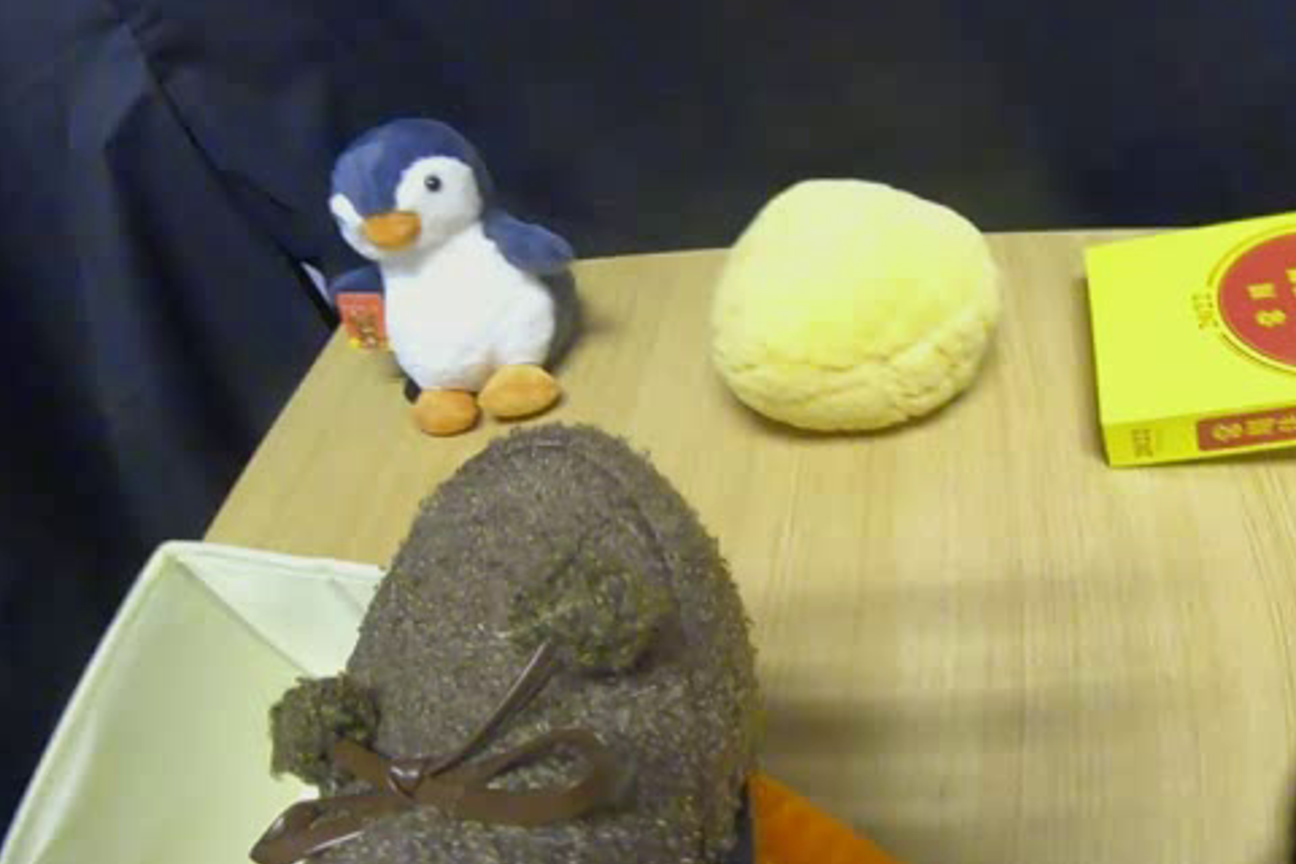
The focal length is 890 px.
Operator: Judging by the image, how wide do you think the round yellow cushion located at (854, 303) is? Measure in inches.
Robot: roughly 6.3 in
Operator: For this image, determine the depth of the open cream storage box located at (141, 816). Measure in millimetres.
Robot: roughly 285 mm
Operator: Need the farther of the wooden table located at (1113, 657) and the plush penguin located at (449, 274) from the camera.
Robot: the plush penguin
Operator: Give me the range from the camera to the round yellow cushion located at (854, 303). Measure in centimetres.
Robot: roughly 45.3 cm
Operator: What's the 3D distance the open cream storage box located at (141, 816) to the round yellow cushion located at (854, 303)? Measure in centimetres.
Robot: roughly 44.5 cm
